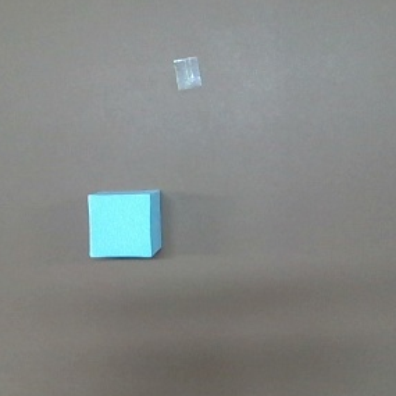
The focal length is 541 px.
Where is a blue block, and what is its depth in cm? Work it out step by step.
Pixel: (121, 227)
Edge pixels: (124, 192), (124, 257)
Span in pixels = 257 - 192 = 65 px
Real span ~ 6.0 cm
Distance = focal length * real span / span in pixels = 541 * 6.0 / 65 = 49.9 cm
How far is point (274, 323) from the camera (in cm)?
55.9
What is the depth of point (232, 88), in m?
0.535
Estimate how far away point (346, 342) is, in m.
0.554
